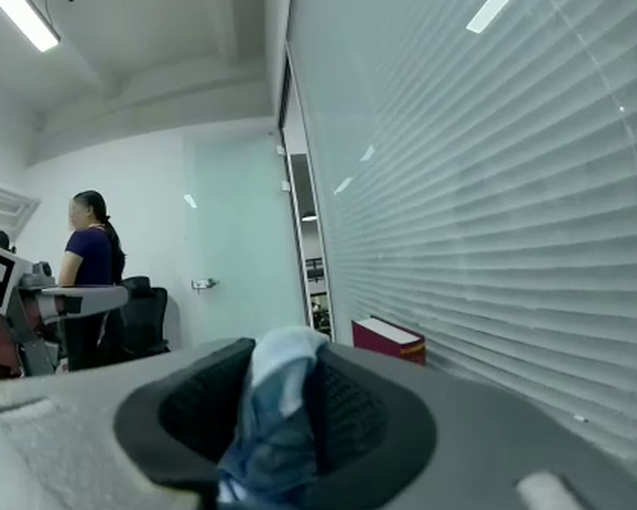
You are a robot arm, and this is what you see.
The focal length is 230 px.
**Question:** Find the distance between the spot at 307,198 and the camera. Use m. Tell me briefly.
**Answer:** Somewhere near 2.20 m.

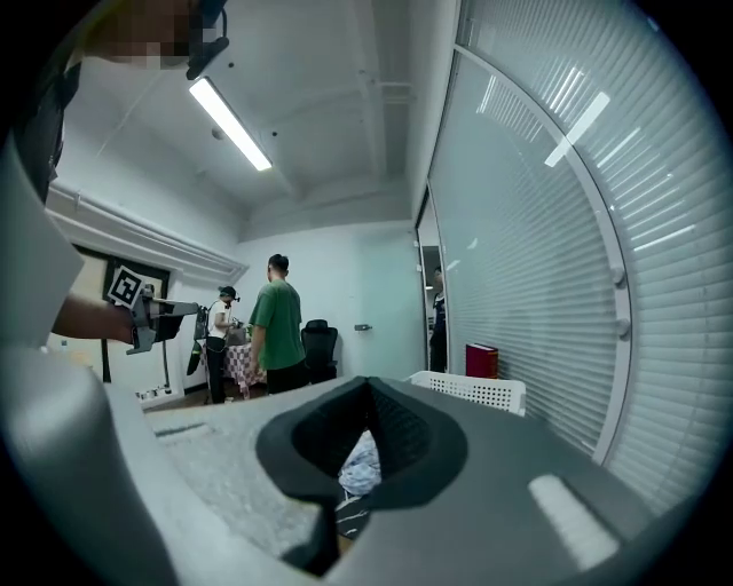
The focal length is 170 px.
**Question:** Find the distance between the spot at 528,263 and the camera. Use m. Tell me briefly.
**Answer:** Somewhere near 0.46 m.

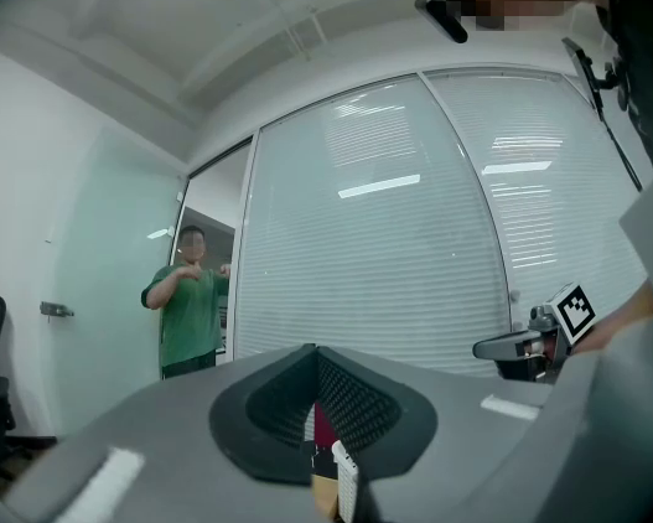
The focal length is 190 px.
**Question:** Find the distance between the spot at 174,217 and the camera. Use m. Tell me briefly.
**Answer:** Somewhere near 1.38 m.

